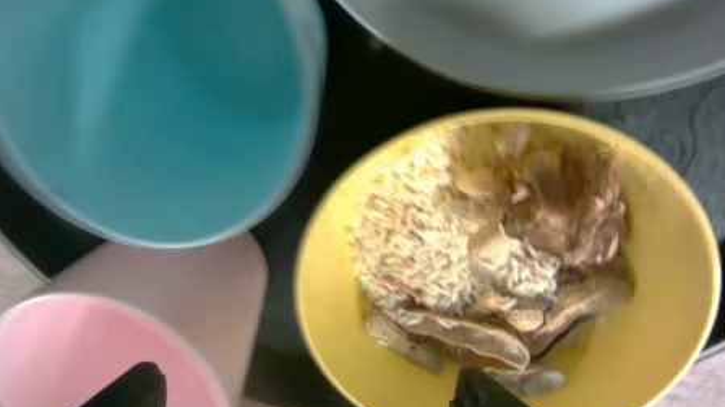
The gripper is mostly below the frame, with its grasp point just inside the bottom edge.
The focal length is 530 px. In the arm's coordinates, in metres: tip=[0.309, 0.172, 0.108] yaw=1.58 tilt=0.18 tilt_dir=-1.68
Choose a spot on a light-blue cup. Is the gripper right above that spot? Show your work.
Light-blue cup: pixel (138, 26)
Going straight down, the gripper lands at: (353, 197)
Gap right in the image ≈ -0.068 m
Gap up in the image ≈ 0.054 m
Image right, in the arm's axes = (cos(yaw), sin(yaw)) = (cos(1.58), sin(1.58)) = (-0.009, 1.000)
Image up, in the arm's axes = (-sin(yaw), cos(yaw)) = (-1.000, -0.009)
Move = gap right × image right + gap up × image up = -0.068 × (-0.009, 1.000) + 0.054 × (-1.000, -0.009) = (-0.053, -0.068) m
New position = tip + move = (0.309, 0.172) + (-0.053, -0.068) = (0.256, 0.104) m
Length of the move = √((-0.053)² + (-0.068)²) = 0.086 m
Lined up (within 0.02 m)? 0.086 ≥ 0.02, so no
